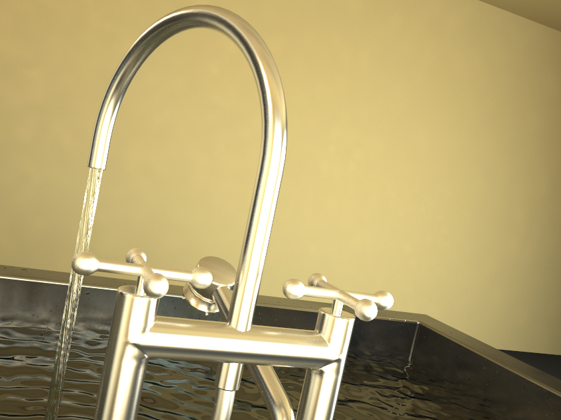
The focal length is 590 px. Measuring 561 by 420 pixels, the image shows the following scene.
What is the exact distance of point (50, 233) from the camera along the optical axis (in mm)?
3520

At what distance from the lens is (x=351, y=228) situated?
14.2 feet

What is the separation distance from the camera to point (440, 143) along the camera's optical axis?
4.52 m

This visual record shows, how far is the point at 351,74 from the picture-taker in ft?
13.6

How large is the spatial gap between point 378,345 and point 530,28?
3.94m

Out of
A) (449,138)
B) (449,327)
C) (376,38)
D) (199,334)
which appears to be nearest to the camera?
(199,334)

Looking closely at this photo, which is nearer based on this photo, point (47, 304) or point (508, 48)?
point (47, 304)

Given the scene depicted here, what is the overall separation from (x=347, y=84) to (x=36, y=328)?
325 cm

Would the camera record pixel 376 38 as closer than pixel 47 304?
No

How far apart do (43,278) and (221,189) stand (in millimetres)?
2637

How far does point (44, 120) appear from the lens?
11.2 feet

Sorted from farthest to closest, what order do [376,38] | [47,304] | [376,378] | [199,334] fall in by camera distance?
[376,38]
[376,378]
[47,304]
[199,334]

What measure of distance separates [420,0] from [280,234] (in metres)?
1.97

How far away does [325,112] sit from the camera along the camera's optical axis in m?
4.11

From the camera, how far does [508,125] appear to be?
474cm

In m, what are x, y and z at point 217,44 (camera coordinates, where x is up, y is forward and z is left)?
(1.06, 3.76, 0.40)

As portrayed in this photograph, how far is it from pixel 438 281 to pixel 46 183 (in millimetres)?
3003

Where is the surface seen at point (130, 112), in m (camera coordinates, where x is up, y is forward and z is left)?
(0.60, 3.61, 0.92)

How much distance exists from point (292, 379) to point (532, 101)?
4.22 m

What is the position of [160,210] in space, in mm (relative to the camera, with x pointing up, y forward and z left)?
(-2, 3758, 769)

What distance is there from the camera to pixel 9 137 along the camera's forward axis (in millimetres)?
3364

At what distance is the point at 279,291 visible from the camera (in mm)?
4159

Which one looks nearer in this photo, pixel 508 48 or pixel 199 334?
pixel 199 334
